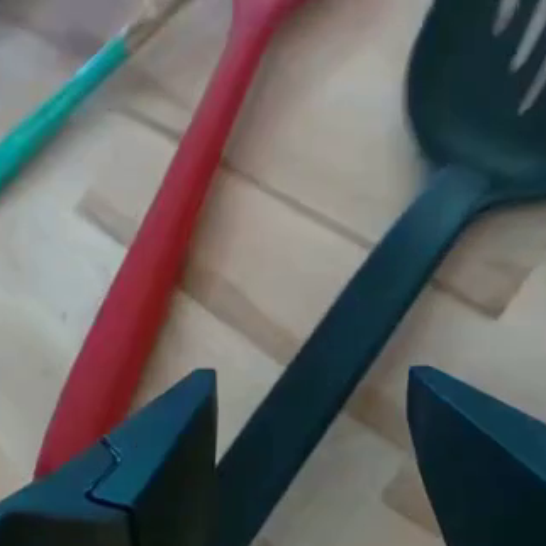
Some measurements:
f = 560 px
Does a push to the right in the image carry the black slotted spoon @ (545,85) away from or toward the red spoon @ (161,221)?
Away from.

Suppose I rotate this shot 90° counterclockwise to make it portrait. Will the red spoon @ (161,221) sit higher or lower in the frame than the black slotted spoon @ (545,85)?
Lower.

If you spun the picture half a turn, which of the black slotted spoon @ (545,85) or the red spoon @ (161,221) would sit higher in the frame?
The red spoon.

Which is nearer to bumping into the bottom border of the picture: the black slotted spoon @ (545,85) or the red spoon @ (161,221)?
The red spoon.

